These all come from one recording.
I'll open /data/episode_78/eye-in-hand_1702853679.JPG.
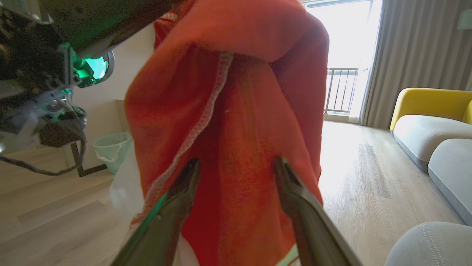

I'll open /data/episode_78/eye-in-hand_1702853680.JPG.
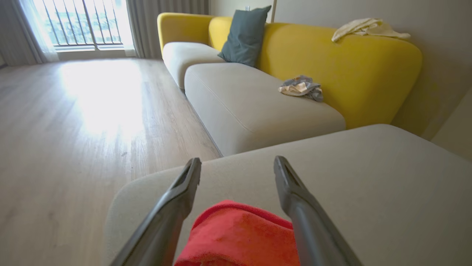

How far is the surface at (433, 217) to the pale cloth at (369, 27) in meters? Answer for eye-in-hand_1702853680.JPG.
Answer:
0.79 metres
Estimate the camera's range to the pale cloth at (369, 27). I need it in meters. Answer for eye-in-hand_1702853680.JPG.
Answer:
0.79 metres
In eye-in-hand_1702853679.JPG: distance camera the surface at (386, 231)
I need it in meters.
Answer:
0.78 metres
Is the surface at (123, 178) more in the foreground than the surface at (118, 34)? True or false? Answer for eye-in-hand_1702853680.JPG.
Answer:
true
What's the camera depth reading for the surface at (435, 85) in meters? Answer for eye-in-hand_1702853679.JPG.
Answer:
2.41 metres
